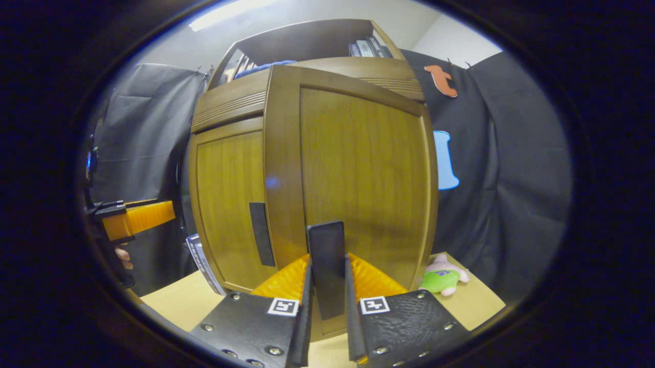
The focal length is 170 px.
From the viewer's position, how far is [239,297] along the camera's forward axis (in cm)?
6.1

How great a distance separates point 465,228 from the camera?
0.64 meters

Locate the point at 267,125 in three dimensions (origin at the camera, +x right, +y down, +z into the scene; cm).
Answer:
(-5.4, -6.3, 13.1)

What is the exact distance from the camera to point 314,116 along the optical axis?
0.15 m

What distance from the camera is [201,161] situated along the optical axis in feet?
1.03

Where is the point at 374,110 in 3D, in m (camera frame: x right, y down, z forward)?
(0.057, -0.106, 0.173)

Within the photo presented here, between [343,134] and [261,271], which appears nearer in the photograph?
[343,134]

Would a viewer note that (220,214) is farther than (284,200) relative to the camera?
Yes

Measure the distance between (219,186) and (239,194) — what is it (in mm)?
63

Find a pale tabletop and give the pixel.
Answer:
[174, 301]

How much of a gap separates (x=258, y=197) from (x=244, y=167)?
74 mm

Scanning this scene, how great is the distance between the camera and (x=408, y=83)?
0.802ft

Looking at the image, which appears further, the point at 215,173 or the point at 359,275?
the point at 215,173

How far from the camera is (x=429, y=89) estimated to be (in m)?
0.60

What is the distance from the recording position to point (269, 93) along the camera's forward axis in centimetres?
12.9

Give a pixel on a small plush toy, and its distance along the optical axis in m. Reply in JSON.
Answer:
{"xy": [443, 276], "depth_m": 0.362}

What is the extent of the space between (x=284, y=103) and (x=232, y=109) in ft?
0.83

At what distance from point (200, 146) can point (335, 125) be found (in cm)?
36.5

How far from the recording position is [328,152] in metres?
0.15
